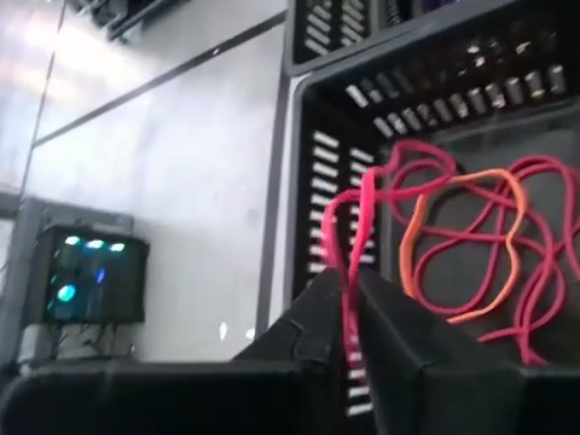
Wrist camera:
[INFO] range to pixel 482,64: 0.14 metres.
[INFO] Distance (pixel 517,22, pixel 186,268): 1.97 metres.
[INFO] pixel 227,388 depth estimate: 0.04 metres.
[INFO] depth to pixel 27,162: 4.06 metres.
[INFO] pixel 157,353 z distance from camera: 1.99 metres.
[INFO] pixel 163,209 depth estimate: 2.24 metres.
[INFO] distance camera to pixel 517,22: 0.12 metres.
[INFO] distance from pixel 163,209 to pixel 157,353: 0.77 metres.
